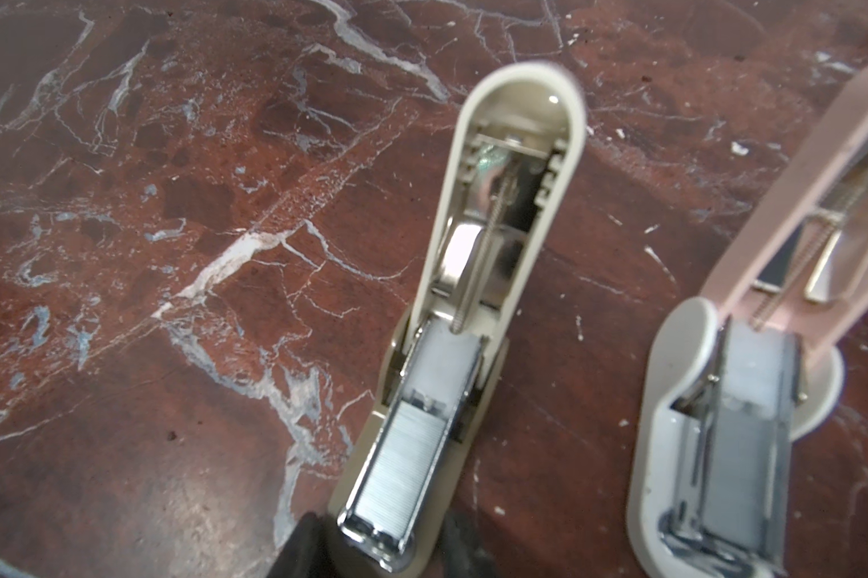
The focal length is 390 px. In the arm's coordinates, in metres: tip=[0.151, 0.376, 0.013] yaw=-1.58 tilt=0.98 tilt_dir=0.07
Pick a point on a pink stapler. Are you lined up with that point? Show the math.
Pink stapler: pixel (744, 382)
Spot straight below the gripper: (373, 530)
Error right in the picture ≈ 0.090 m
Error up in the picture ≈ 0.029 m
Picture right, in the arm's axes = (cos(yaw), sin(yaw)) = (cos(-1.58), sin(-1.58)) = (-0.009, -1.000)
Picture up, in the arm's axes = (-sin(yaw), cos(yaw)) = (1.000, -0.009)
Move = error right × picture right + error up × picture up = 0.090 × (-0.009, -1.000) + 0.029 × (1.000, -0.009) = (0.028, -0.090) m
Target = tip + move = (0.151, 0.376) + (0.028, -0.090) = (0.179, 0.286) m
Distance to move = √(0.028² + (-0.090)²) = 0.094 m
Lined up (within 0.02 m)? 0.094 ≥ 0.02, so no
